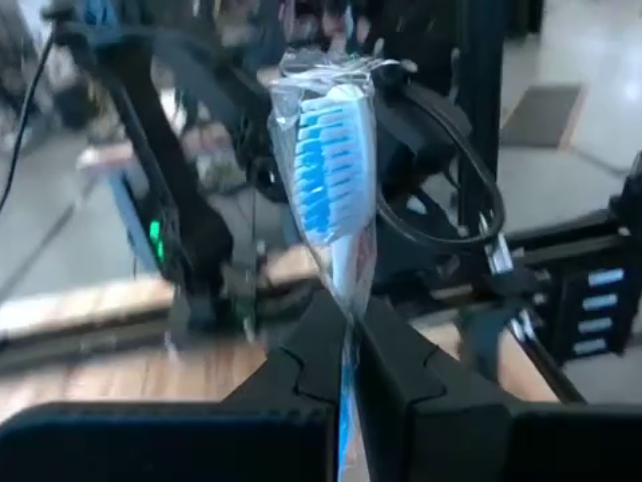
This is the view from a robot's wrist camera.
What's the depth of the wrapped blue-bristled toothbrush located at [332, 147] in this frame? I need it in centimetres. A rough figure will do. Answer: 9 cm
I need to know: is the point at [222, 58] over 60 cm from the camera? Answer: No
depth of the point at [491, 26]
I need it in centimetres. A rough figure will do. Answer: 42 cm
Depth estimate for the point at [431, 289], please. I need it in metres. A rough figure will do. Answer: 0.30 m
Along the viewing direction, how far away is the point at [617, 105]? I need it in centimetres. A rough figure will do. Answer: 312 cm
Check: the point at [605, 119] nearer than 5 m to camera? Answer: Yes
